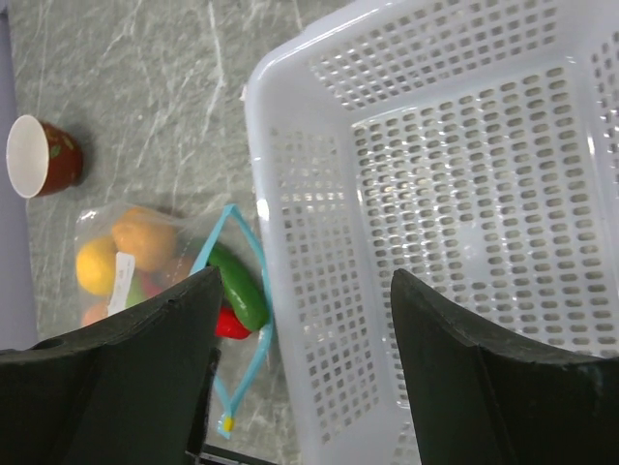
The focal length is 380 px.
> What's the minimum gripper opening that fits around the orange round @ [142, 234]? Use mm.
approx. 78 millimeters
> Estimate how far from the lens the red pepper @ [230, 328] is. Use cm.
approx. 41.0 centimeters
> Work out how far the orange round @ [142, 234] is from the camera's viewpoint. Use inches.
approx. 17.1 inches
